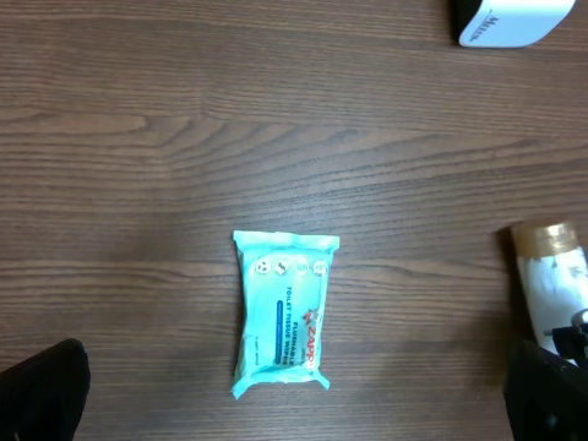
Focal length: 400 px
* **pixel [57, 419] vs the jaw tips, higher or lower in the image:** Lower
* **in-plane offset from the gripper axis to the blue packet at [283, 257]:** Left by 0.5 centimetres, then down by 9.4 centimetres
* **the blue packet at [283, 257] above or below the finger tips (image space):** Above
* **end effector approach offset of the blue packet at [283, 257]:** 20.4 centimetres
